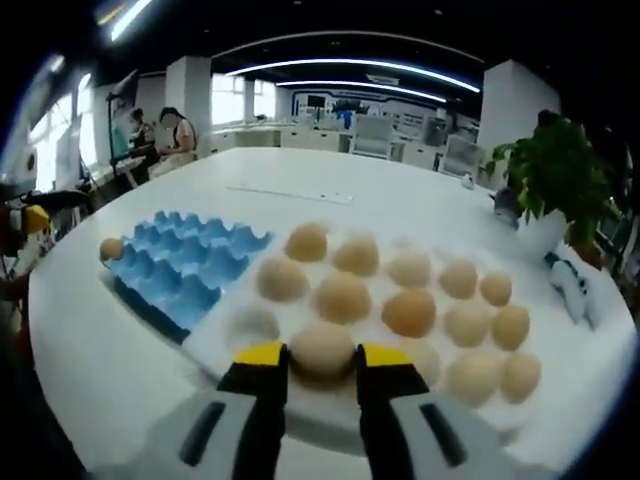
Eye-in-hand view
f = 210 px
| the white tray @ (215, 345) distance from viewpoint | 12 cm |
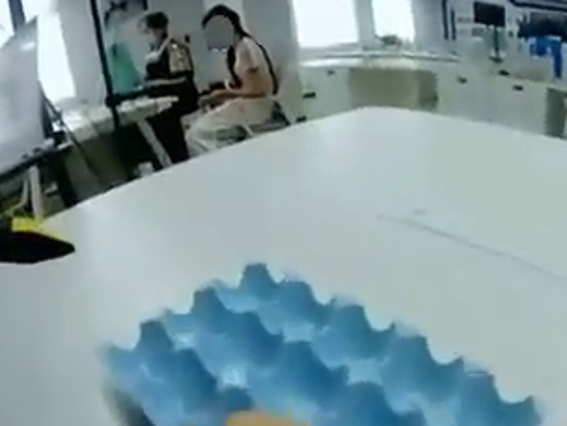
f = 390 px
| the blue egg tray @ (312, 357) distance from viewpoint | 21 cm |
